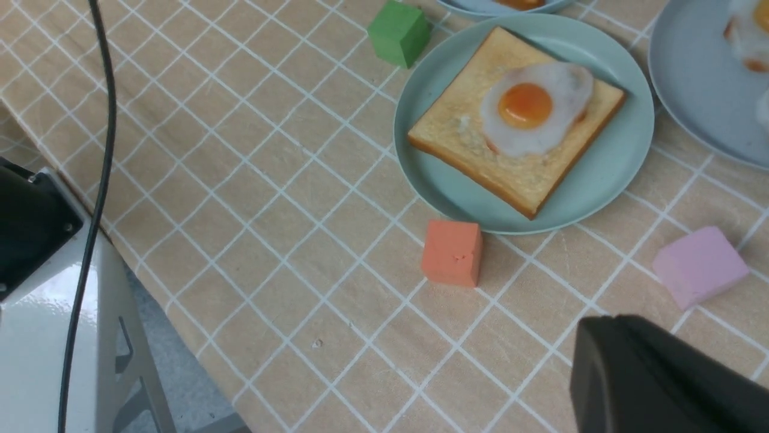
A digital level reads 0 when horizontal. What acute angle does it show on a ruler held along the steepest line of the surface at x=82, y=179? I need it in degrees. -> 0
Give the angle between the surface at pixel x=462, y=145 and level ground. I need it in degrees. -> 2
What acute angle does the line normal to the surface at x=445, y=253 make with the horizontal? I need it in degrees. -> 88
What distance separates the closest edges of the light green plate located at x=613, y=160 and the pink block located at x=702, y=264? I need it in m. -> 0.05
